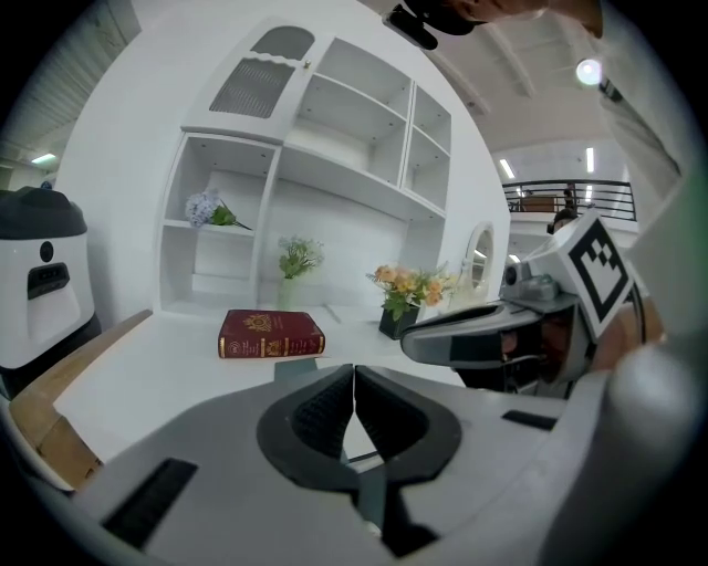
<question>Judging from the image, how far is pixel (402, 257) from pixel (477, 293), in cm? Tell me briefly.</question>
<answer>approx 102.4cm</answer>
<question>So how far away from us is pixel (321, 334) in this picture, in cm? Tell me briefly.</question>
<answer>37.6cm, roughly.</answer>
<question>From where this photo was taken, how far away is pixel (402, 257), in cm? Tell me briefly.</question>
<answer>Approximately 90.6cm.</answer>
<question>how far away is pixel (258, 230) from the camera in this shot
Use cm. Tell me briefly.</question>
<answer>Roughly 38.5cm from the viewpoint.</answer>
<question>How much further away from here is pixel (232, 198) than pixel (409, 371), in cm? Tell me briefly.</question>
<answer>Close to 15.9cm.</answer>
<question>Find the real distance, not the image one, between pixel (321, 334) and pixel (457, 196). Use cm. Tell me briefly.</question>
<answer>Close to 133.3cm.</answer>
